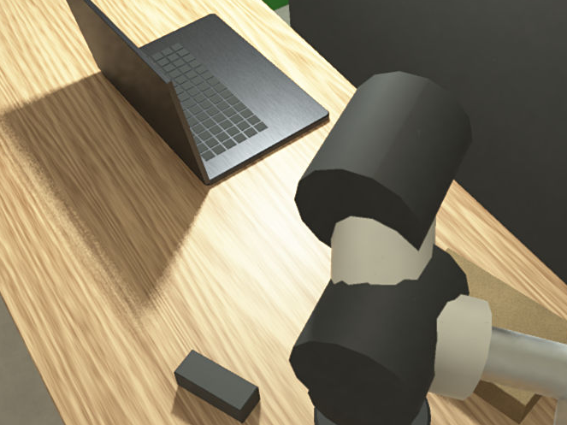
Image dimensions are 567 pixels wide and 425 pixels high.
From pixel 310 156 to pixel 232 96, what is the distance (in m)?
0.17

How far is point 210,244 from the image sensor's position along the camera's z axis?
3.714 ft

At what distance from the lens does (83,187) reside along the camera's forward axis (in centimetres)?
121.5

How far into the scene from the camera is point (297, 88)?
1.31m

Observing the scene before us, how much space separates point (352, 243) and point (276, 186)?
0.61m

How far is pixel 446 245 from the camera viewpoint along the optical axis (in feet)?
3.63

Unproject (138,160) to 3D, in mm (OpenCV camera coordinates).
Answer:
(-217, -78, 1244)

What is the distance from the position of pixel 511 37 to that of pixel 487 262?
445 mm

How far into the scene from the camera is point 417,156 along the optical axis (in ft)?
1.87

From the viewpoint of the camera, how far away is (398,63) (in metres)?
1.69

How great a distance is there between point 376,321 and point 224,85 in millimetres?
828

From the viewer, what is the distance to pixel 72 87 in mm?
1361

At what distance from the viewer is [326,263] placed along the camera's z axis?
1.10 meters

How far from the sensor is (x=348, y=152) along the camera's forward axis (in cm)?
56.6

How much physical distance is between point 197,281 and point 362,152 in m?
0.57

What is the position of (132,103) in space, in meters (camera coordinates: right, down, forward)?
(-0.238, -0.172, 1.303)

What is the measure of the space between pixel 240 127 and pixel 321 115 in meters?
0.12

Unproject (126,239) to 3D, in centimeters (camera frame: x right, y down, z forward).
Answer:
(-21.7, 3.8, 114.6)
